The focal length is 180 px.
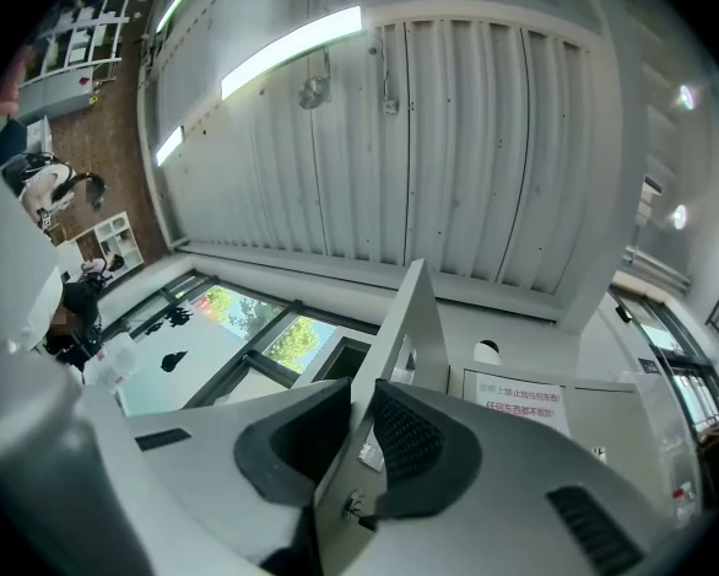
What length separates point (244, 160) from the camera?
154.2 cm

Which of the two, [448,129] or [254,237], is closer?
[448,129]

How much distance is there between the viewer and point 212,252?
2.39 meters

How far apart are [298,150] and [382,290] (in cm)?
134.7

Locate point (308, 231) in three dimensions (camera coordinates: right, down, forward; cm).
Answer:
(-48.4, -53.5, 169.4)

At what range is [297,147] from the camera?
4.243ft

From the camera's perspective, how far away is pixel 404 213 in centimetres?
125.9

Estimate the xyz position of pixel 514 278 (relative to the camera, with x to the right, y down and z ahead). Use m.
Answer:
(1.154, -0.073, 1.141)

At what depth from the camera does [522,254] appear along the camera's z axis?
1040 mm

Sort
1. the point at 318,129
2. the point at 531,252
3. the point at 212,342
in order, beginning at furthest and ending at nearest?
the point at 212,342
the point at 318,129
the point at 531,252

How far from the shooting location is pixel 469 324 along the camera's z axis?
106.9 cm

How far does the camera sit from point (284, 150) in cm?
134.5

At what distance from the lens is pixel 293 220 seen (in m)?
1.70

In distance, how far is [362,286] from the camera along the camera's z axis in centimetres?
145.2

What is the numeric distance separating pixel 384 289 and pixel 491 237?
2.802 feet

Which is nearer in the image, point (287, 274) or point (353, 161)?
point (353, 161)

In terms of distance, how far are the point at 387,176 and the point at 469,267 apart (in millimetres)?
889

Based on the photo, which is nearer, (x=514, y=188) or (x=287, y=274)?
(x=514, y=188)

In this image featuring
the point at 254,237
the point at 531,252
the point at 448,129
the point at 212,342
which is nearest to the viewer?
the point at 448,129

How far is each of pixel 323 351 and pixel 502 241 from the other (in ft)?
4.35

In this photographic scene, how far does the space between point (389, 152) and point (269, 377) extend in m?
1.73

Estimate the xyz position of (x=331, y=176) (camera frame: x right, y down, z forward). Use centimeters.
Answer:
(-21.9, -87.3, 132.1)

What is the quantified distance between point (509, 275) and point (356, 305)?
3.962ft
